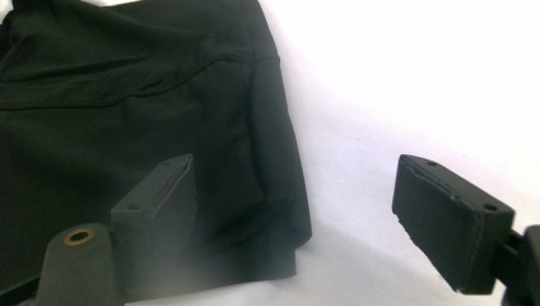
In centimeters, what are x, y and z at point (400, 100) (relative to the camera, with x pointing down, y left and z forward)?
(-3.6, -8.9, 18.7)

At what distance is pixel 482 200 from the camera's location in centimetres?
6.8

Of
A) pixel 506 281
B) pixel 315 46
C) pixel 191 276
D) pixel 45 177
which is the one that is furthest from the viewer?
pixel 315 46

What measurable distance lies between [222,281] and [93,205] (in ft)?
0.281

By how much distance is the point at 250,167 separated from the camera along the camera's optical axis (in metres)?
0.161

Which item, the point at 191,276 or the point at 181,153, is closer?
the point at 191,276

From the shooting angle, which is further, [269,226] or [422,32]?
[422,32]

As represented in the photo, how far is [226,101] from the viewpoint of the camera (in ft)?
0.609

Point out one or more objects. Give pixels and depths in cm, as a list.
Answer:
- cloth (127, 96): 19.4 cm

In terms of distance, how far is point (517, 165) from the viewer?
157 millimetres

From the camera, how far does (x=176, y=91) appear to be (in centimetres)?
19.6

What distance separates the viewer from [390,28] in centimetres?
23.0

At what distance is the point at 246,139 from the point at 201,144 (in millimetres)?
28

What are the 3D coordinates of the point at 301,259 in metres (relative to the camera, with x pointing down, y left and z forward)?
(0.052, -0.015, 0.134)

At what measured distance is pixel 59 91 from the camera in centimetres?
19.9

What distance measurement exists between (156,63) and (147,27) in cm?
4.2

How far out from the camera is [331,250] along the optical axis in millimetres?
135

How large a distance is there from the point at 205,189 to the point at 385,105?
0.128 m
